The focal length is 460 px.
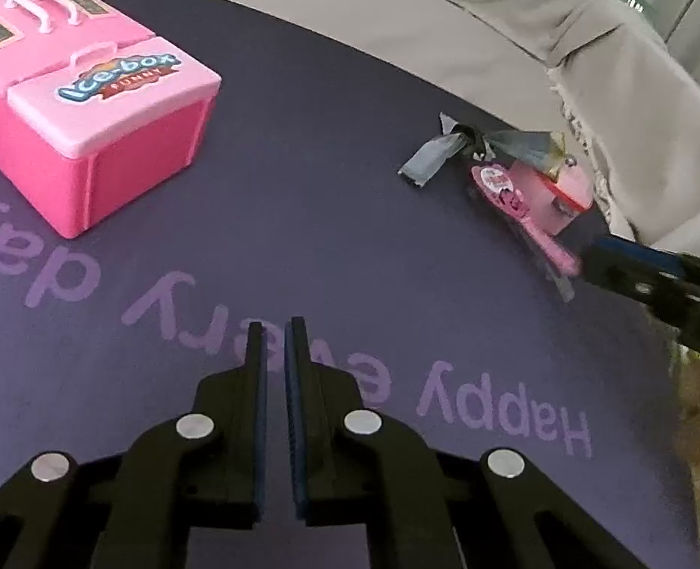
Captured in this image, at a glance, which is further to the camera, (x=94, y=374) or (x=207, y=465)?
(x=94, y=374)

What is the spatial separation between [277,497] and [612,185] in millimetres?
609

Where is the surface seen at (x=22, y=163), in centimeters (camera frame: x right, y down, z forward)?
(-10.6, -3.8, 11.9)

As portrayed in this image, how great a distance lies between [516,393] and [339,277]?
0.10 meters

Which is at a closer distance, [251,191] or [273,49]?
[251,191]

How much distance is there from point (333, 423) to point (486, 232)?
7.92 inches

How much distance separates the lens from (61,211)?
0.12m

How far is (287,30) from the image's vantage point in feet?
1.00

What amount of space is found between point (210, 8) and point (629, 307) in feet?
1.25

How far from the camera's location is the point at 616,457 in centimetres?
20.5

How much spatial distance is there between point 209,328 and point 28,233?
7.1 cm

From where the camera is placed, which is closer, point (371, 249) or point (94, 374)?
point (94, 374)

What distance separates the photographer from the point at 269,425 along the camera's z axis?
0.458ft

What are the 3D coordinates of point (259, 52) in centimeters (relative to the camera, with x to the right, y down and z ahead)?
(-5.5, -14.8, 26.4)

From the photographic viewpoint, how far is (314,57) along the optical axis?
0.29 m

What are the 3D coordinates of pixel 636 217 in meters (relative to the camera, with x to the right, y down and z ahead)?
(0.377, -0.072, 0.509)

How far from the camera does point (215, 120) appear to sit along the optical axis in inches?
8.04

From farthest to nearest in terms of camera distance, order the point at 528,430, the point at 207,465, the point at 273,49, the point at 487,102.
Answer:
the point at 487,102
the point at 273,49
the point at 528,430
the point at 207,465

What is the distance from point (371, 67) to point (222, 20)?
118mm

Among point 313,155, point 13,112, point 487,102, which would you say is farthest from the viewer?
point 487,102

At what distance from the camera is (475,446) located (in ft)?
0.55

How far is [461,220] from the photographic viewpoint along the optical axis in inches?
9.96

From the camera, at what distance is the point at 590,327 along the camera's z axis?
0.26 metres
